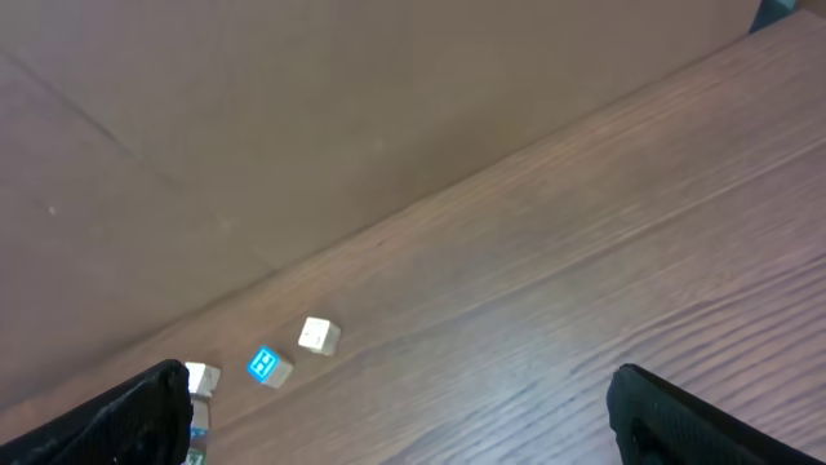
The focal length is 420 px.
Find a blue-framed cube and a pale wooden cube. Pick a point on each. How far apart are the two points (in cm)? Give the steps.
Blue-framed cube: at (267, 367), depth ≈ 44.3 cm
Pale wooden cube: at (319, 333), depth ≈ 44.5 cm
Offset in the image plane ≈ 6.5 cm
Depth offset = 44.5 - 44.3 = 0.2 cm
Straight-line distance = sqrt(offset in the image plane^2 + depth offset^2) = sqrt(6.5^2 + 0.2^2) = 6.5 cm
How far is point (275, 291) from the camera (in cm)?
53.4
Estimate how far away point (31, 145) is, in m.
0.333
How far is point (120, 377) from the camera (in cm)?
54.1
